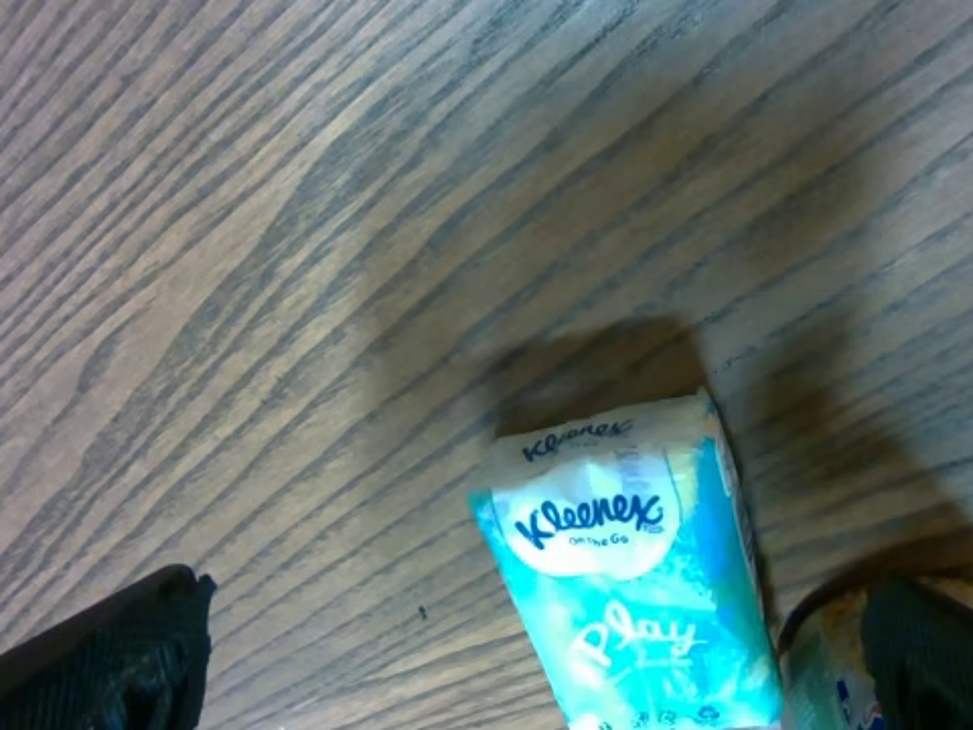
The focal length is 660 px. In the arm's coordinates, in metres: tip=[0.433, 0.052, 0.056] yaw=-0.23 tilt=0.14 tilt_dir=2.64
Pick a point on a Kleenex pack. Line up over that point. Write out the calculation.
Kleenex pack: at (605, 503)
Spot straight below the gripper: (577, 468)
Gap right in the image ≈ 0.005 m
Gap up in the image ≈ -0.006 m
Image right, in the arm's axes = (cos(yaw), sin(yaw)) = (cos(-0.23), sin(-0.23)) = (0.974, -0.228)
Image up, in the arm's axes = (-sin(yaw), cos(yaw)) = (0.228, 0.974)
Move = gap right × image right + gap up × image up = 0.005 × (0.974, -0.228) + (-0.006) × (0.228, 0.974) = (0.004, -0.007) m
Goal = tip + move = (0.433, 0.052) + (0.004, -0.007) = (0.437, 0.045) m
Distance to move = √(0.004² + (-0.007)²) = 0.008 m
Lined up already (within 0.02 m)? 0.008 < 0.02, so yes
